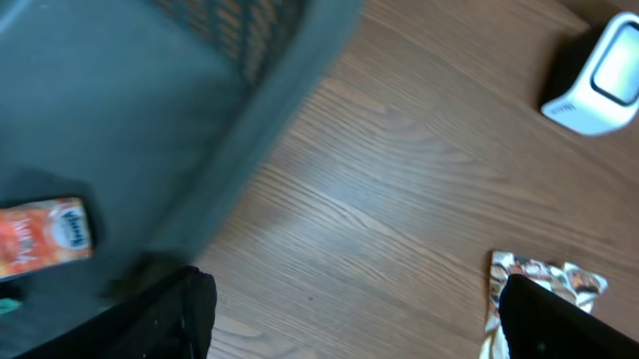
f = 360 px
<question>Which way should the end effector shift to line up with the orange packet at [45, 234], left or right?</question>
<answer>left</answer>
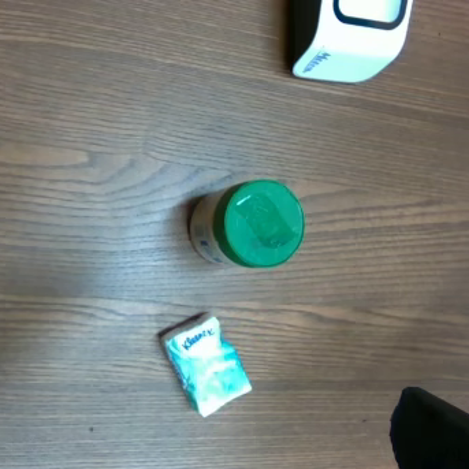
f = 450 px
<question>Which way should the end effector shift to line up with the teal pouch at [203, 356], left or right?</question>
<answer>right</answer>
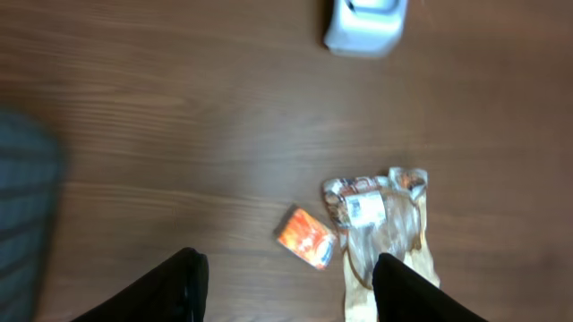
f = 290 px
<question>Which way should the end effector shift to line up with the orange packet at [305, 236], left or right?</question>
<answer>right</answer>
